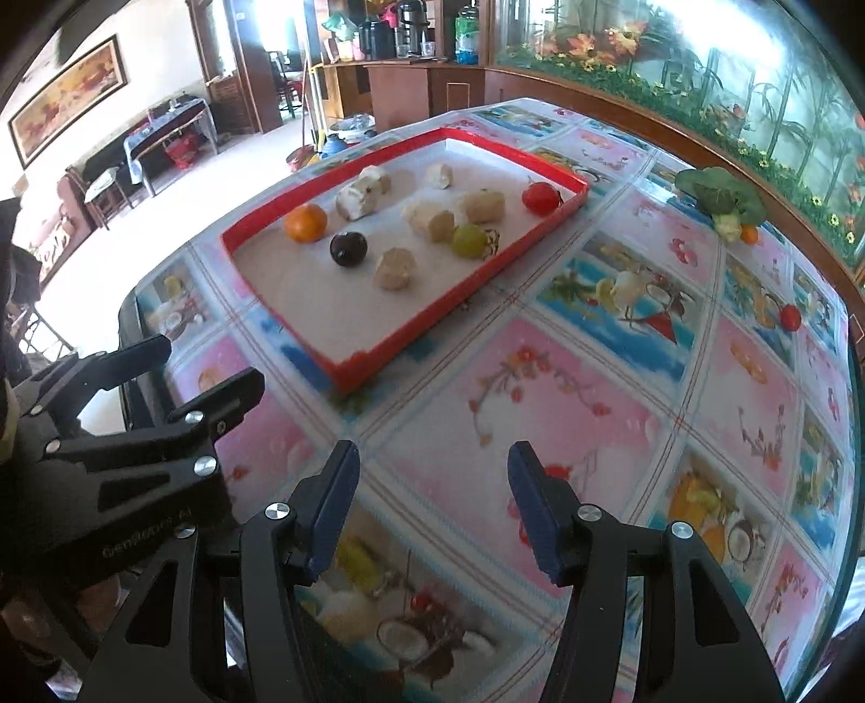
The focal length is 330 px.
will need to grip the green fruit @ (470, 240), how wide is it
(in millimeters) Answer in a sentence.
The physical width of the green fruit @ (470, 240) comes out to 26 mm.
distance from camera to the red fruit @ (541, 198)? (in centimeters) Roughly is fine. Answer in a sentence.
The red fruit @ (541, 198) is at a depth of 26 cm.
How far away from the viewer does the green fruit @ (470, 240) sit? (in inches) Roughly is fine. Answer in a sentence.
The green fruit @ (470, 240) is at a depth of 9 in.
